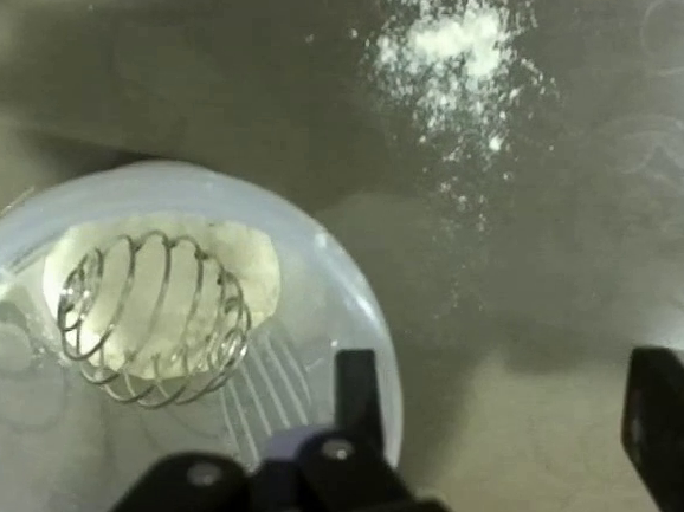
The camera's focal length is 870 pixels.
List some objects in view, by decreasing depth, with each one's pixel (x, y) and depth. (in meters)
1. metal spring whisk: [152, 319], 0.269 m
2. white powder pile: [157, 306], 0.269 m

